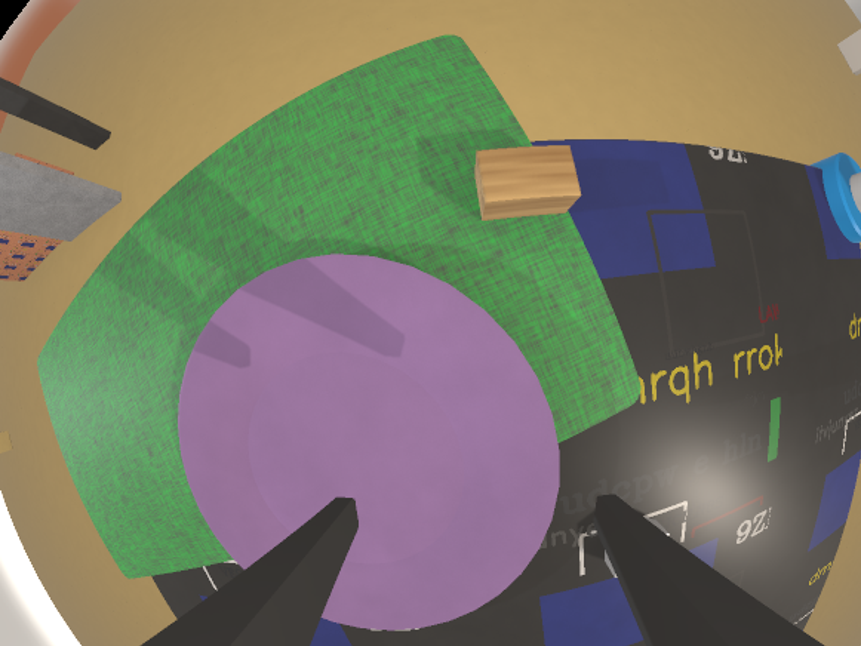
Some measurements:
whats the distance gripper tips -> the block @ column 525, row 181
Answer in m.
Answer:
0.143
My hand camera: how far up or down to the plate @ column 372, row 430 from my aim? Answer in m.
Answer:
0.005 up
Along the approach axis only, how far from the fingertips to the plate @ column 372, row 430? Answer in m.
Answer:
0.075
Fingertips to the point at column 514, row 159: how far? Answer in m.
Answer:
0.154
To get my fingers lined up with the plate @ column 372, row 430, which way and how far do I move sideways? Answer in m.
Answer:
0.056 to the left
